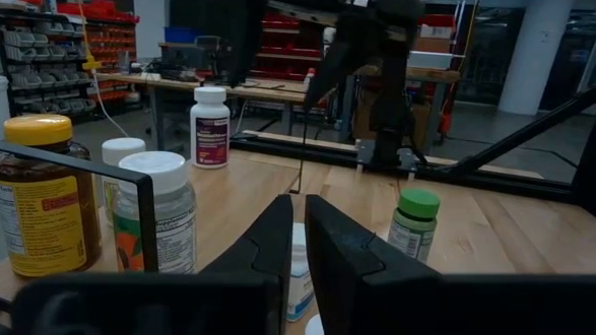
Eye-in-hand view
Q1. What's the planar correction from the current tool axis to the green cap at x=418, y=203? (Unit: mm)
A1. You'd move 151 mm to the right and 119 mm down.

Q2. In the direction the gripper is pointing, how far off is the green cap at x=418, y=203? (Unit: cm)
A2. Around 22.8 cm to go.

